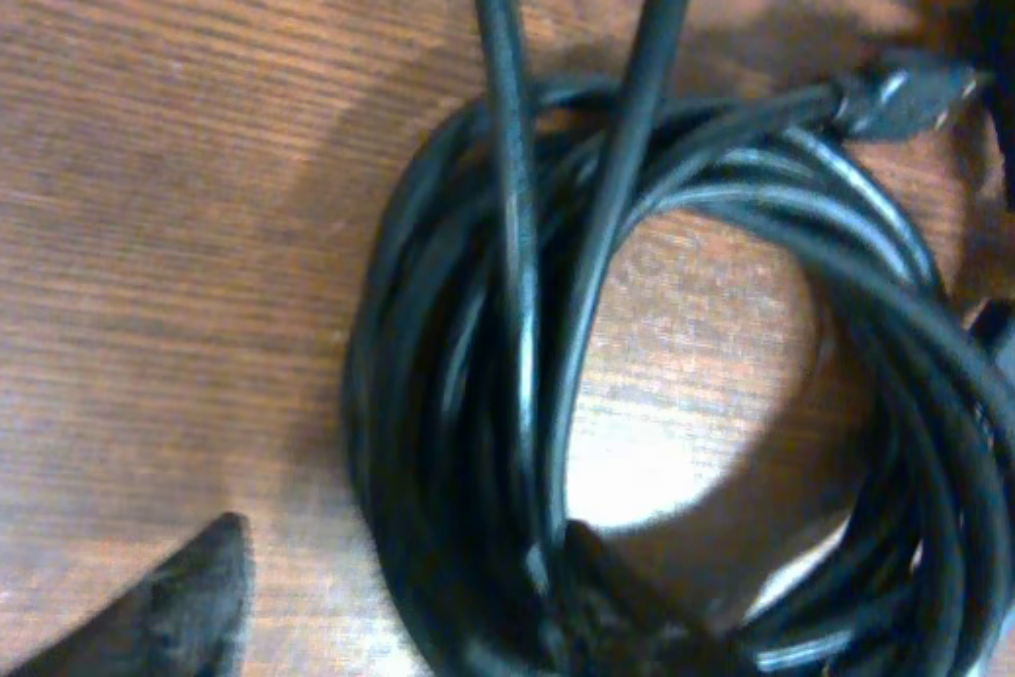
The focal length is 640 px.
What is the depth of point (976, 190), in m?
0.13
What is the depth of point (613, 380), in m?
0.12
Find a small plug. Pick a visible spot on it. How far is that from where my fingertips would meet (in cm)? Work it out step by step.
Where the fingertips would meet: at (407, 551), depth ~ 9.5 cm
Small plug: at (914, 87), depth ~ 10.6 cm
Forward = object depth - fingertip depth = 10.6 - 9.5 = 1.1 cm
Right of the fingertips ~ 8.5 cm
Down from the fingertips ~ -7.4 cm
Total distance = sqrt(forward**2 + right**2 + down**2) = sqrt(1.1**2 + 8.5**2 + (-7.4)**2) = 11.3 cm
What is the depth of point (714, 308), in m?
0.12
